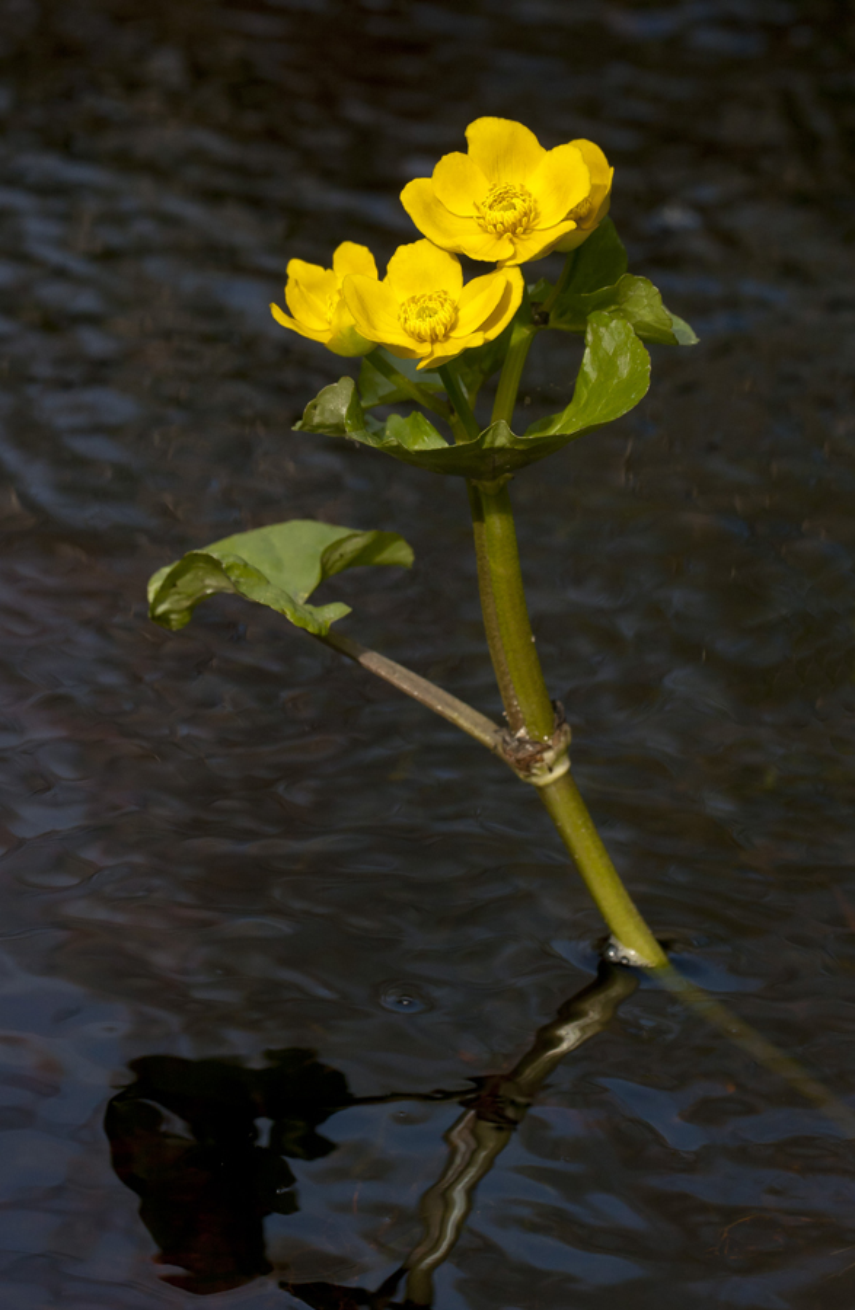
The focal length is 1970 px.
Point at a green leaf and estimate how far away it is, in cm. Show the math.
Location: (500, 443)
Edges: (305, 431), (648, 382)
Size in the image = sqrt((648 - 305)**2 + (431 - 382)**2) = 346 px
True size ~ 5.8 cm
Depth = focal length * true size / size in the image = 1970 * 5.8 / 346 = 33.0 cm
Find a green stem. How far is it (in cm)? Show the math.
Location: (516, 614)
Edges: (490, 495), (539, 740)
Size in the image = sqrt((539 - 490)**2 + (740 - 495)**2) = 250 px
True size ~ 4.5 cm
Depth = focal length * true size / size in the image = 1970 * 4.5 / 250 = 35.5 cm
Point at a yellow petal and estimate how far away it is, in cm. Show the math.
Location: (596, 181)
Edges: (592, 141), (599, 221)
Size in the image = sqrt((599 - 592)**2 + (221 - 141)**2) = 80 px
True size ~ 1.4 cm
Depth = focal length * true size / size in the image = 1970 * 1.4 / 80 = 34.5 cm
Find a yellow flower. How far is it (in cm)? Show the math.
Location: (510, 194)
Edges: (404, 207), (611, 182)
Size in the image = sqrt((611 - 404)**2 + (207 - 182)**2) = 209 px
True size ~ 3.5 cm
Depth = focal length * true size / size in the image = 1970 * 3.5 / 209 = 33.0 cm
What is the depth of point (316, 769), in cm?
47.5
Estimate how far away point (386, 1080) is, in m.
0.39
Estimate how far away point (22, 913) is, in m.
0.42
